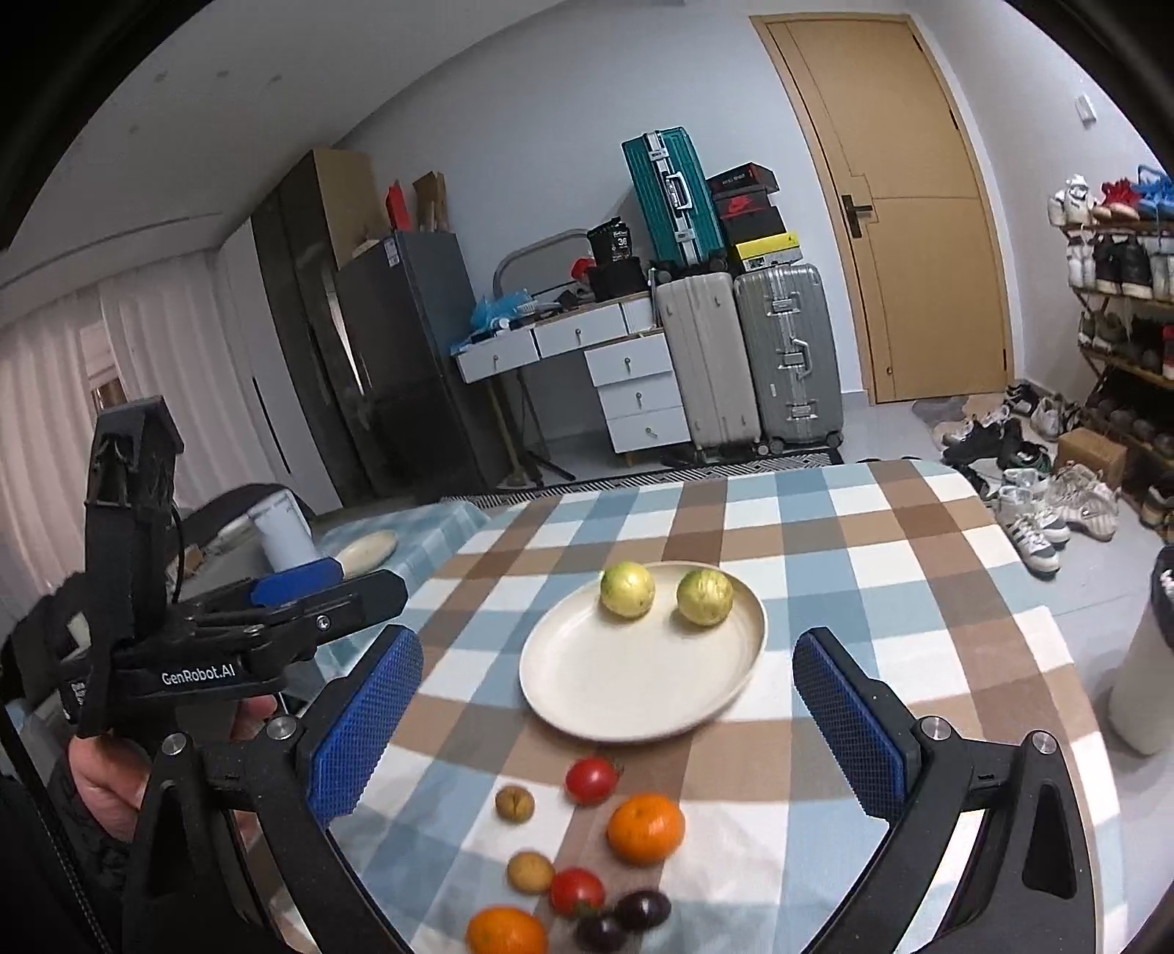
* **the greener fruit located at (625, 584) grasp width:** 0.047 m
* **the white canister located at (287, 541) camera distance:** 0.965 m
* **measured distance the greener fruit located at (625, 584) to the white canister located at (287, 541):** 1.039 m
